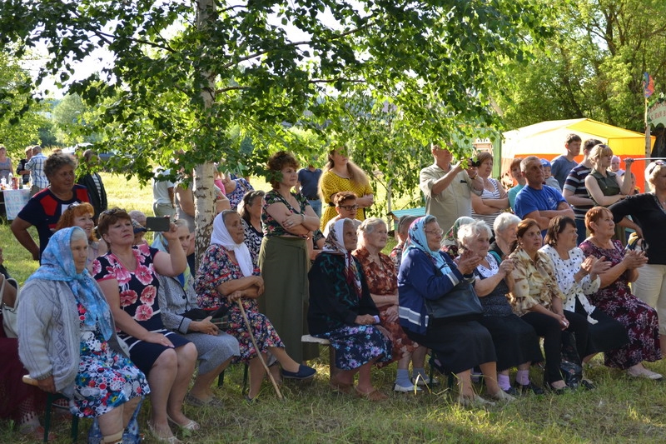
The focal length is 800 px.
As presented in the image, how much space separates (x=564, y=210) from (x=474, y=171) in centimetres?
94

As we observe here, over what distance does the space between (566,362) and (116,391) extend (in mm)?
3513

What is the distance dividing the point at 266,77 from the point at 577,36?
58.5 ft

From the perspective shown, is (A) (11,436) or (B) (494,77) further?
(B) (494,77)

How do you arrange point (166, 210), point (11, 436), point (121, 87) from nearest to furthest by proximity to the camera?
point (11, 436)
point (121, 87)
point (166, 210)

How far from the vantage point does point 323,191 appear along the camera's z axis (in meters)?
7.51

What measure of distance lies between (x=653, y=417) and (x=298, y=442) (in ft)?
8.27

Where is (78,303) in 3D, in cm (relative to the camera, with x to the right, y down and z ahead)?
(-143, 46, 452)

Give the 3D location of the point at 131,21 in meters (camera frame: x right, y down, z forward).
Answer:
(-1.47, -1.46, 5.87)

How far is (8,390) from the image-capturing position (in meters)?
4.89

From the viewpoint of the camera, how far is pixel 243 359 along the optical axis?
5.71 metres

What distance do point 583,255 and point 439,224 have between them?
152 cm

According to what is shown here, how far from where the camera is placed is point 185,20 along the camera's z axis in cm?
655

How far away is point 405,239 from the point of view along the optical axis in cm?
701

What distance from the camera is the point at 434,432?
499 cm

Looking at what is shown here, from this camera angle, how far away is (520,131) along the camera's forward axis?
17094 millimetres

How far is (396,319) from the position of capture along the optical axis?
6195mm

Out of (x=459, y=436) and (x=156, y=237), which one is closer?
(x=459, y=436)

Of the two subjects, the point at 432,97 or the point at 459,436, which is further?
the point at 432,97

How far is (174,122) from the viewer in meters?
6.18

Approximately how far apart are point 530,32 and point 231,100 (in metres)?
2.59

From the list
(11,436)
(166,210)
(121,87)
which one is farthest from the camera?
(166,210)

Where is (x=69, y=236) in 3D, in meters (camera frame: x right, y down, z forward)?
(-1.47, 0.08, 4.49)
